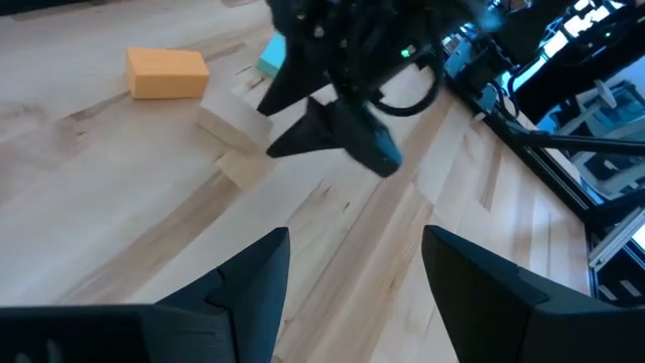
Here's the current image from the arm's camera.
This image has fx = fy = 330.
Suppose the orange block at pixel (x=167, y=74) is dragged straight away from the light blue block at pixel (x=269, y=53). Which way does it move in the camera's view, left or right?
Left
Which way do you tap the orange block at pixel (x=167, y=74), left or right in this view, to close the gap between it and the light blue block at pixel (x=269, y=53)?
Right
